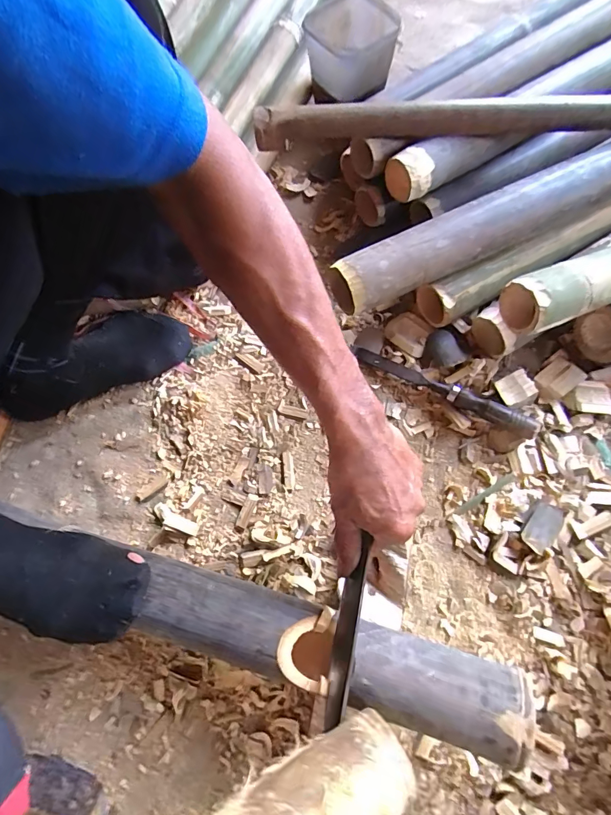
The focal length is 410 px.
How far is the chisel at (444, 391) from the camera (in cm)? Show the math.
Endpoints: (354, 354), (539, 431)
Physical size ≈ 25.6 cm
Apparent size = √((539 - 354)² + (431 - 354)²) = 200 px
Depth = focal length × physical size / apparent size = 410 × 25.6 / 200 = 52.5 cm
